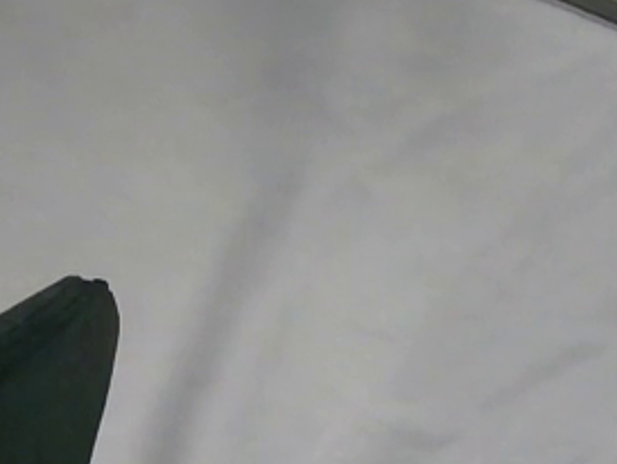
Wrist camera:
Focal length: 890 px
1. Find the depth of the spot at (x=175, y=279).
From the viewpoint of this photo, the spot at (x=175, y=279) is 24.6 centimetres away.
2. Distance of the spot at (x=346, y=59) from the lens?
The spot at (x=346, y=59) is at a depth of 22.7 centimetres.
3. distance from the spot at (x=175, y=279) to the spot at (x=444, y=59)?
The actual distance between the spot at (x=175, y=279) and the spot at (x=444, y=59) is close to 9.3 centimetres.
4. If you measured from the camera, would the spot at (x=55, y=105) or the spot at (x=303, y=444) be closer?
In the comparison between the spot at (x=55, y=105) and the spot at (x=303, y=444), the closer to the camera is the spot at (x=55, y=105).
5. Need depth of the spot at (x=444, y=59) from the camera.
The distance from the camera to the spot at (x=444, y=59) is 23.0 centimetres.
